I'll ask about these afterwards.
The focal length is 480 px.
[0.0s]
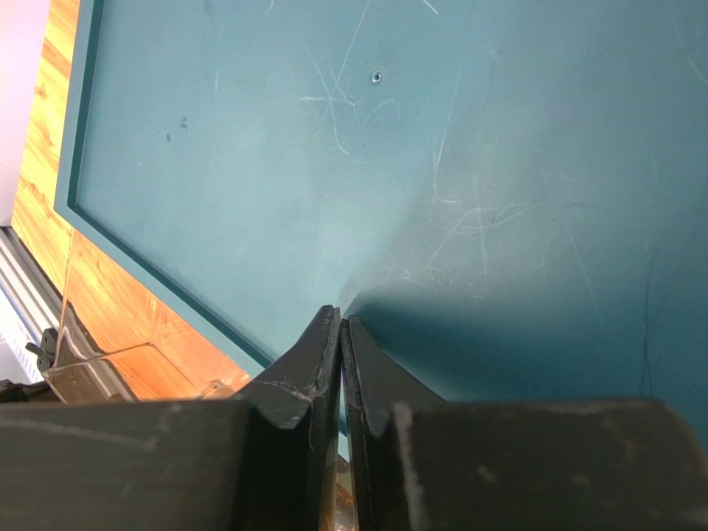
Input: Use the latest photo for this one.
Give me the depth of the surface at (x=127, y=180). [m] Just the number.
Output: 0.22
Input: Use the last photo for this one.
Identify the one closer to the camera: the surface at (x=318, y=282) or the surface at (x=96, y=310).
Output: surface at (x=318, y=282)
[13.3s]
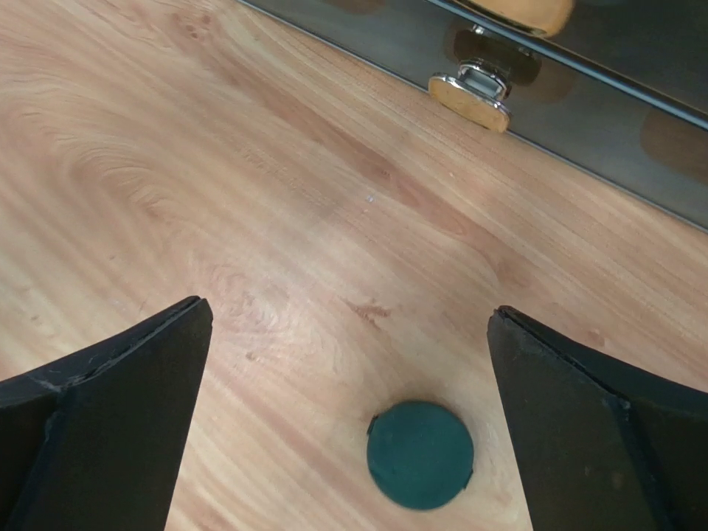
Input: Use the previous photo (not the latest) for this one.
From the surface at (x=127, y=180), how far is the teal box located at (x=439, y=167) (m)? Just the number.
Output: 0.15
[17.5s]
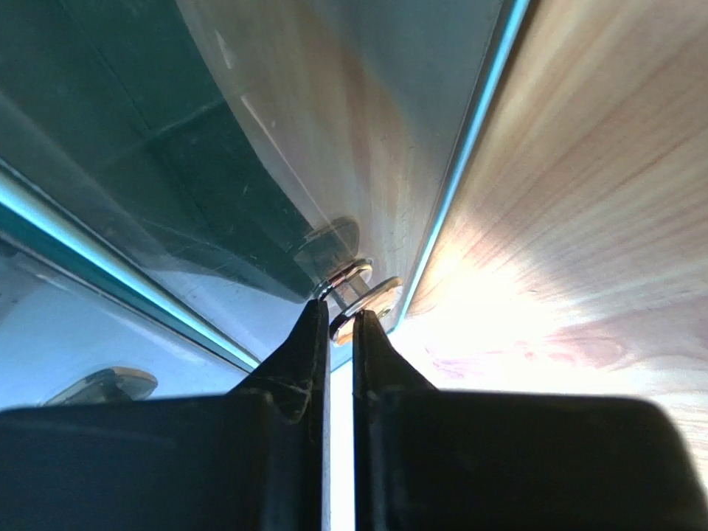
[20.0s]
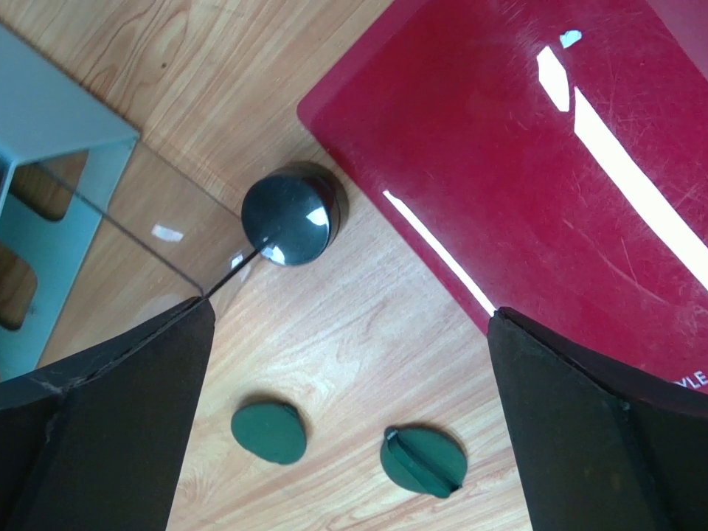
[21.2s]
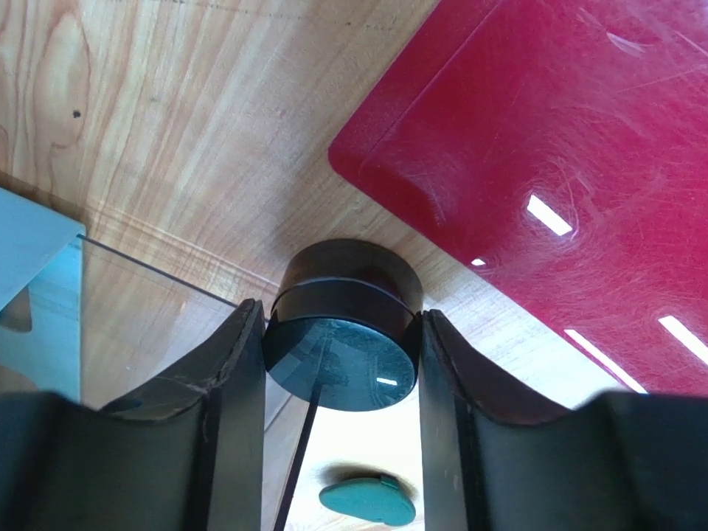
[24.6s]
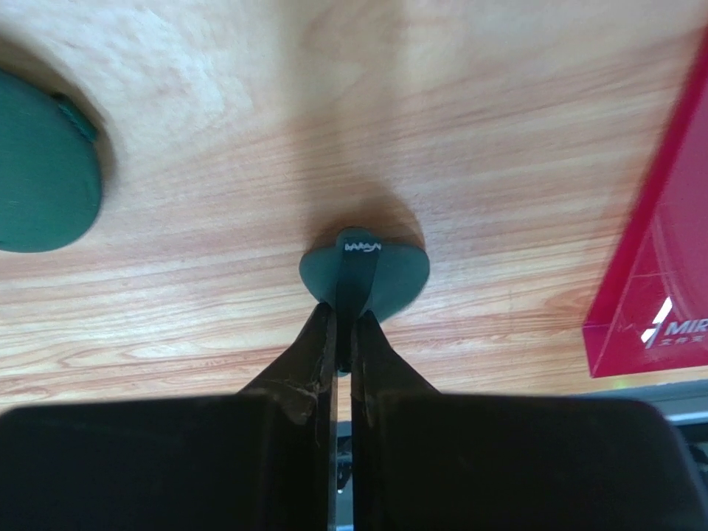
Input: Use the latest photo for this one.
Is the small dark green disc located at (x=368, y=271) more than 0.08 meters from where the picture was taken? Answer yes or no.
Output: yes
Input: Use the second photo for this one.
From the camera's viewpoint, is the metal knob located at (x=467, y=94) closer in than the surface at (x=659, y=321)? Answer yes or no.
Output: yes
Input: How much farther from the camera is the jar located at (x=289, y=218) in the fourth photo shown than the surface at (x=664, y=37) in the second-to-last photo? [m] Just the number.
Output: 0.13
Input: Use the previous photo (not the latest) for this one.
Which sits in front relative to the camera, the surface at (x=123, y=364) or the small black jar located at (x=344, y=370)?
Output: small black jar located at (x=344, y=370)
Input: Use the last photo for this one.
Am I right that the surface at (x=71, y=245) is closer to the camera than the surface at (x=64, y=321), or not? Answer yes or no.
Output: yes
